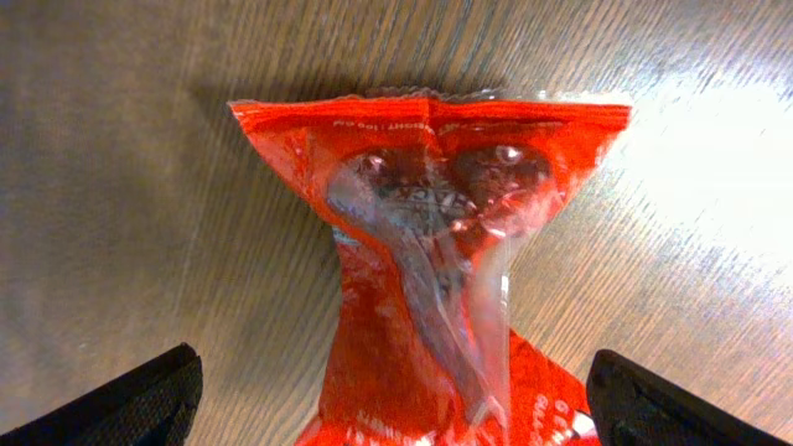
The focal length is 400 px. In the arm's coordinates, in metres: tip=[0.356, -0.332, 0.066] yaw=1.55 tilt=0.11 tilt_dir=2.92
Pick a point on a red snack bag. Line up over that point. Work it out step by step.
Red snack bag: at (434, 177)
Going straight down, the gripper lands at: (389, 252)
Offset right in the picture ≈ 0.014 m
Offset up in the picture ≈ 0.036 m
Picture right, in the arm's axes = (cos(yaw), sin(yaw)) = (cos(1.55), sin(1.55)) = (0.021, 1.000)
Picture up, in the arm's axes = (-sin(yaw), cos(yaw)) = (-1.000, 0.021)
Move = offset right × picture right + offset up × picture up = 0.014 × (0.021, 1.000) + 0.036 × (-1.000, 0.021) = (-0.036, 0.015) m
Goal = tip + move = (0.356, -0.332) + (-0.036, 0.015) = (0.320, -0.317) m
Distance to move = √((-0.036)² + 0.015²) = 0.039 m
Already lined up (within 0.02 m)? 0.039 ≥ 0.02, so no
